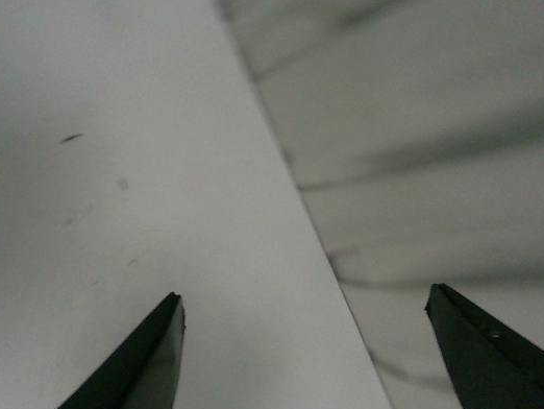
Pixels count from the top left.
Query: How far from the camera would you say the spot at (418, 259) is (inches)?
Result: Around 17.0 in
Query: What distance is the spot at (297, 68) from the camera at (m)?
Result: Around 0.465 m
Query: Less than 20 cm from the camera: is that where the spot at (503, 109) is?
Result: Nope
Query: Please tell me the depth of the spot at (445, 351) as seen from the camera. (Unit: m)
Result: Around 0.092 m
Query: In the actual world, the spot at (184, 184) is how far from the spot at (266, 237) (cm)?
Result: Around 11.3 cm
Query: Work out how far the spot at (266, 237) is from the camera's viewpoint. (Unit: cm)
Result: Around 45.7 cm
